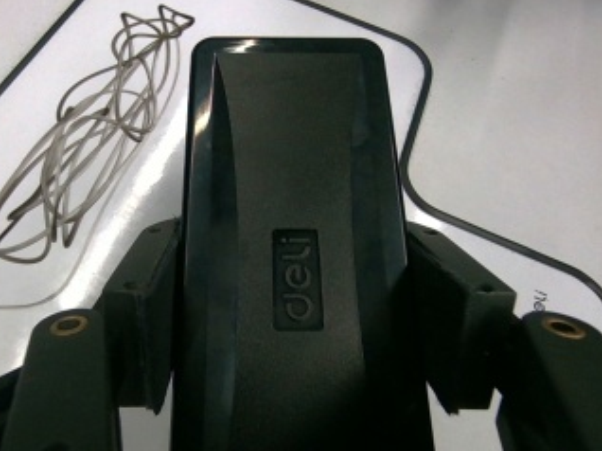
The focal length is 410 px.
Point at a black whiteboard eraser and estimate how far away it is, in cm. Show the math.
Pixel: (290, 252)
Edges: (184, 244), (404, 242)
Apparent size = √((404 - 184)² + (244 - 242)²) = 220 px
Actual size ≈ 4.2 cm
Distance = focal length × actual size / apparent size = 410 × 4.2 / 220 = 7.8 cm
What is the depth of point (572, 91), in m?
0.196
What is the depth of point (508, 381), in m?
0.062
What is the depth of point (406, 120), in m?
0.177
